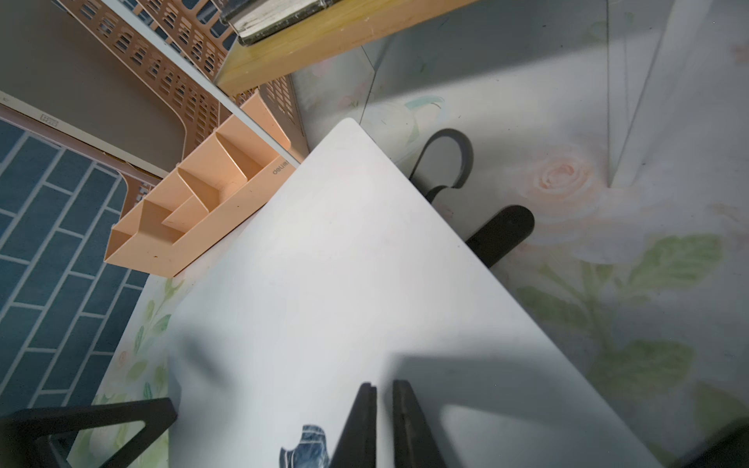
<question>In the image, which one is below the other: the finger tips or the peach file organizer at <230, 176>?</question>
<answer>The finger tips.</answer>
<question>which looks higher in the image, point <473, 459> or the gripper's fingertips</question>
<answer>The gripper's fingertips.</answer>
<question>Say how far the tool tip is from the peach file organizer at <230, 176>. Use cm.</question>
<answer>~42.6 centimetres.</answer>
